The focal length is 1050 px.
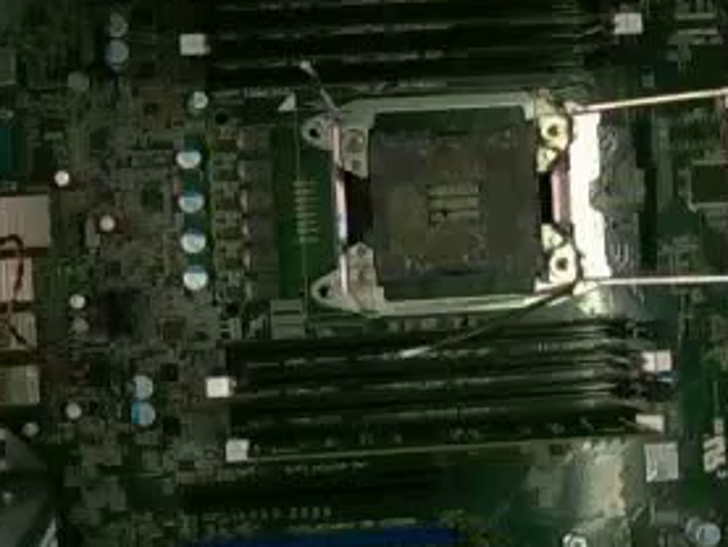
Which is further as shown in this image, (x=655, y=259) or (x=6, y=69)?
(x=655, y=259)

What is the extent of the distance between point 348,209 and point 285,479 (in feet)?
0.31

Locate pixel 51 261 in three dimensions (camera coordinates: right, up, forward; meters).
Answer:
(-0.107, 0.004, 0.348)

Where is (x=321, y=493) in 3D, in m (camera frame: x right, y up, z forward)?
(-0.015, -0.075, 0.365)

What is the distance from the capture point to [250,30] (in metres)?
0.36

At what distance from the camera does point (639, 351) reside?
0.38 meters

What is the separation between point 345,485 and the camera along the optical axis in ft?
1.20

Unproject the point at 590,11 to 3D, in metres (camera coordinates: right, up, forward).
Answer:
(0.077, 0.091, 0.374)

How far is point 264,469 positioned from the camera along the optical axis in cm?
36.2

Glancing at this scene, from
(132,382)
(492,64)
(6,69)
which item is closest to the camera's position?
(6,69)

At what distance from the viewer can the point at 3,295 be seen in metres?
0.32

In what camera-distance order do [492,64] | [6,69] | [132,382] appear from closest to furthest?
[6,69]
[132,382]
[492,64]

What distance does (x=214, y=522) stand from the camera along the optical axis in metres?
0.36

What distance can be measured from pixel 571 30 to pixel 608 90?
0.03 m

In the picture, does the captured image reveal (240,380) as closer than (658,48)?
Yes

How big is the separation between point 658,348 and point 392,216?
0.329 feet

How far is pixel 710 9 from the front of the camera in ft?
1.27

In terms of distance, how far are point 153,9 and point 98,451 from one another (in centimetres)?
15.3

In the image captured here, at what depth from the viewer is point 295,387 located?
1.187ft

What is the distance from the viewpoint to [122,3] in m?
0.35

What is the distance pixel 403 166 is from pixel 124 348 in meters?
0.12

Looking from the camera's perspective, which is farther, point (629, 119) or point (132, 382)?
point (629, 119)

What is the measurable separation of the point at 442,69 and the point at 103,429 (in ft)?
0.56
